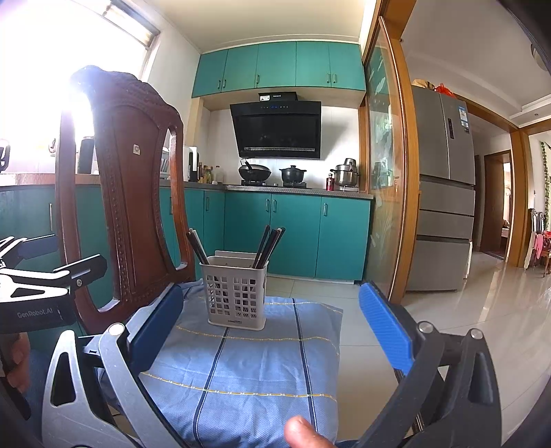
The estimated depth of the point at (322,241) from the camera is 174.8 cm.
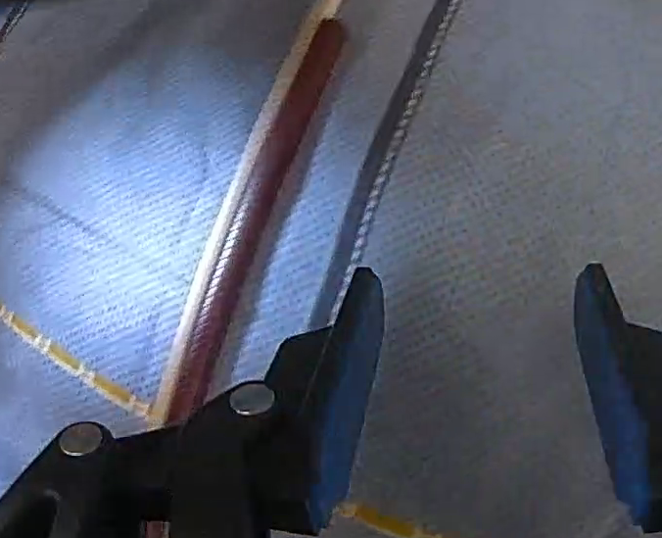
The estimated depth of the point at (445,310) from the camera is 14.4 cm.
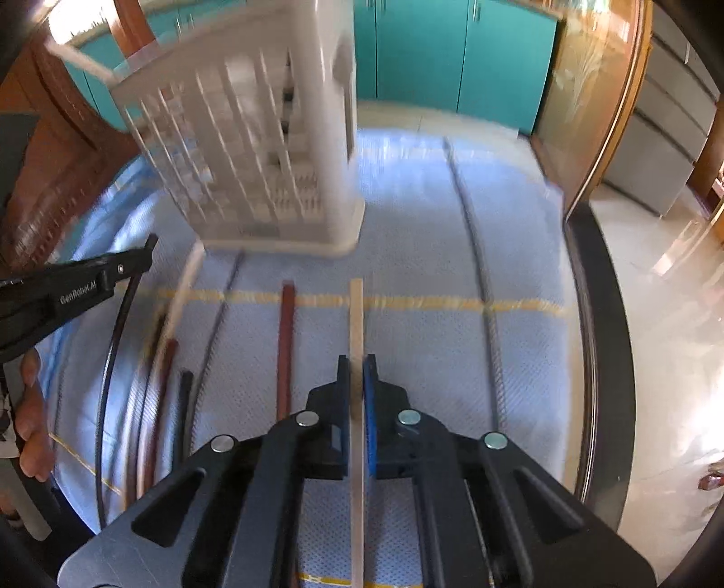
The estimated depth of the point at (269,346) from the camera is 15.8 cm.
